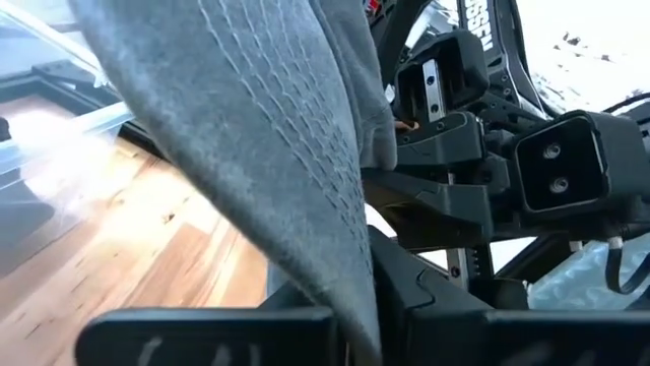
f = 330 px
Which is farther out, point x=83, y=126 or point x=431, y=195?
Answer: point x=83, y=126
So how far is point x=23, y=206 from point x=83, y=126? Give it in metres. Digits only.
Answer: 0.074
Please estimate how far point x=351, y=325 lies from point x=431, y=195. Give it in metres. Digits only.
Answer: 0.094
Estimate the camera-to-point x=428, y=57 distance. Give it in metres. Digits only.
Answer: 0.216
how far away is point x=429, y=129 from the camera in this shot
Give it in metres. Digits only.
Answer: 0.159
